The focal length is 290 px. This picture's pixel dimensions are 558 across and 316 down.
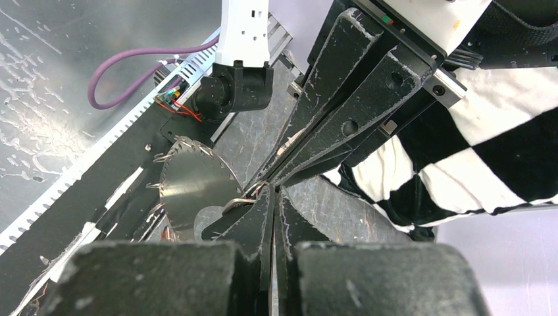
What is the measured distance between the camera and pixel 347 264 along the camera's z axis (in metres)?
0.032

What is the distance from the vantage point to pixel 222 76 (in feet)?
1.279

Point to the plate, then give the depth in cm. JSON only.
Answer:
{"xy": [191, 187], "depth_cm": 20.0}

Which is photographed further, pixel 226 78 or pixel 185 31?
pixel 185 31

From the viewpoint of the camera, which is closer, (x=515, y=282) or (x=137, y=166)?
(x=137, y=166)

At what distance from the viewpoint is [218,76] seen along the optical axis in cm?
40.0

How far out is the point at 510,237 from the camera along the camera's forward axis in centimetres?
73.6

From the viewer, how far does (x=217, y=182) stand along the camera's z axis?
0.189 m

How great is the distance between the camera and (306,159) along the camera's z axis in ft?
0.530

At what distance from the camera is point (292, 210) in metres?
0.105

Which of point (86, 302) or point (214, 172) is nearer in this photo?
point (86, 302)

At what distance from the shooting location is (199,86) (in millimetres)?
492

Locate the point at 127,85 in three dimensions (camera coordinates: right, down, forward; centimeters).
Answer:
(-22.8, -11.1, 42.9)

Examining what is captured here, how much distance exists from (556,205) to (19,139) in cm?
108.3

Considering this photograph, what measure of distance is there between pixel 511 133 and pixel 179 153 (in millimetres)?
479

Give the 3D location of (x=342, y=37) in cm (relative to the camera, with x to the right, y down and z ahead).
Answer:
(3.1, -5.8, 13.5)

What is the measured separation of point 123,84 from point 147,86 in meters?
0.035

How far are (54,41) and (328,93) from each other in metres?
0.428

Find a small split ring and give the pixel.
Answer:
(241, 201)
